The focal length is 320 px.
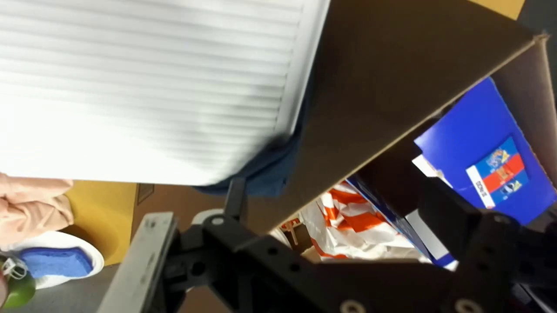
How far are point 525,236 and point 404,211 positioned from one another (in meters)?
0.332

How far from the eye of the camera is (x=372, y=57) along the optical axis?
0.973ft

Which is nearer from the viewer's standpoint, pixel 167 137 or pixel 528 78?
pixel 167 137

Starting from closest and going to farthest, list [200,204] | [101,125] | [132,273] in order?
[132,273] → [101,125] → [200,204]

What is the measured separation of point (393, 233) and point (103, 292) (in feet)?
1.865

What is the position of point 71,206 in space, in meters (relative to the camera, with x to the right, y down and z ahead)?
(-0.354, 0.086, 0.549)

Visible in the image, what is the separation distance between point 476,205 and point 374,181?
0.131m

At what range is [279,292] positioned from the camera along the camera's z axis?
8.1 cm

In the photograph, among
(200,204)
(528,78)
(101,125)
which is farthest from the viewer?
(200,204)

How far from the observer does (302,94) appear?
16.5 centimetres

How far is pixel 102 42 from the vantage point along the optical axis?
138 millimetres

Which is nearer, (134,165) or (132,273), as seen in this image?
(132,273)

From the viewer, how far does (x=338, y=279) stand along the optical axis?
0.264 feet

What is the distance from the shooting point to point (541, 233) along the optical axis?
115 mm

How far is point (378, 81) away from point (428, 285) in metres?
0.224

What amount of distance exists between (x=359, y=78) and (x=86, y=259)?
0.589m

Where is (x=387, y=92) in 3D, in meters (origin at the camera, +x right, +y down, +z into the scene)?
(0.092, -0.054, 0.269)

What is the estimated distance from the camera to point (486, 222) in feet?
0.380

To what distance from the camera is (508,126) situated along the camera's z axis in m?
0.293

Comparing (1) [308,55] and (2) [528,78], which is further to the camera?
(2) [528,78]

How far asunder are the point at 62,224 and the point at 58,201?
0.046 metres

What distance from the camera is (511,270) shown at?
85 millimetres

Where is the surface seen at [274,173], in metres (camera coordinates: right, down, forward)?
(-0.002, 0.010, 0.187)
